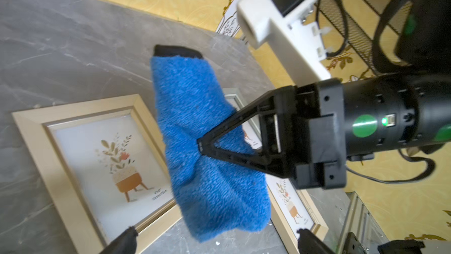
Scanning the gripper right-to-left across the camera view, does it line up with the flower-print card @ (125, 187) after or before crossing where it is now?
=> after
In a left-to-right scan of the image, is the flower-print card @ (125, 187) met after or before the midpoint?
=> before
